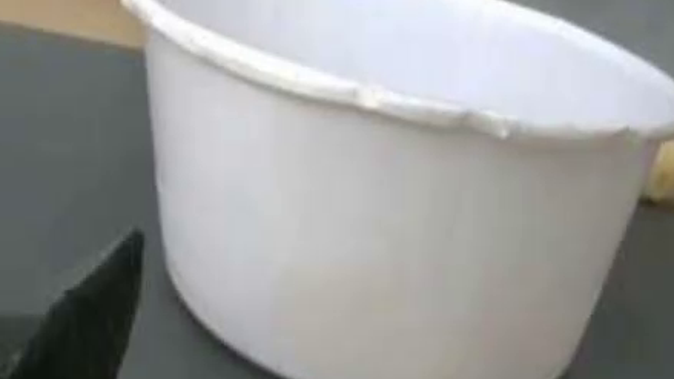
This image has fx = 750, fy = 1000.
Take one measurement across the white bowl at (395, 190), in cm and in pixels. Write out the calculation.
Actual size: about 17.5 cm
Opposite edges: (151, 109), (611, 263)
Size in the image = sqrt((611 - 151)^2 + (263 - 109)^2) = 485 px
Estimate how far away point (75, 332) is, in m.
0.103
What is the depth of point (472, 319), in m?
0.261
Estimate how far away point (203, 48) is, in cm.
22.6
